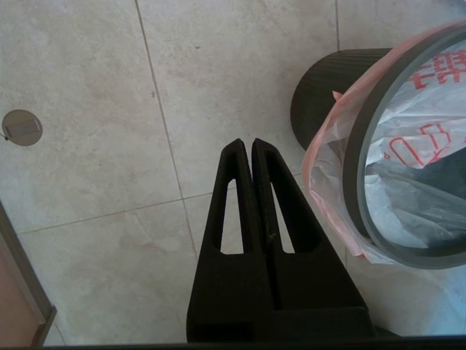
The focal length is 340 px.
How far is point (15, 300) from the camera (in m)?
0.586
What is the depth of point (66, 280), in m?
0.649
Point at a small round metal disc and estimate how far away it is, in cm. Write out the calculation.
Pixel: (21, 125)
Opposite edges: (2, 127), (41, 127)
Size in the image = 41 − 2 = 39 px
True size ≈ 5.9 cm
Distance = focal length × true size / size in the image = 340 × 5.9 / 39 = 51.4 cm
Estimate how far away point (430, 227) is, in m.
0.387
